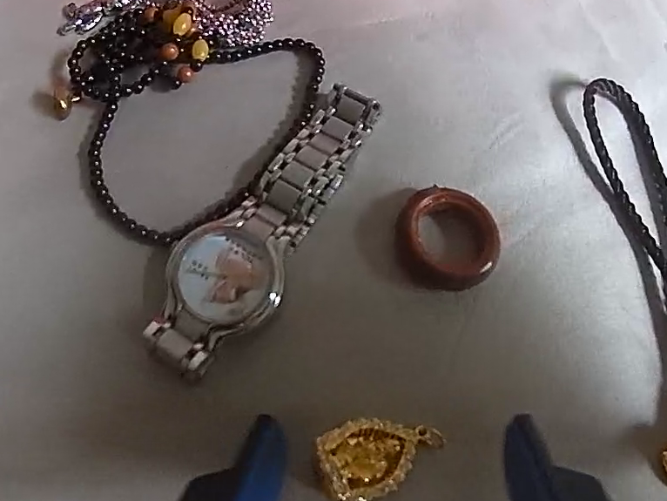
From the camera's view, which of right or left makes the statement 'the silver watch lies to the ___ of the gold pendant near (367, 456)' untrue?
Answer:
right
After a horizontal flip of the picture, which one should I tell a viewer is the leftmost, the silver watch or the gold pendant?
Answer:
the gold pendant
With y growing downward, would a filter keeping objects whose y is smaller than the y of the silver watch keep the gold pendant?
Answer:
no
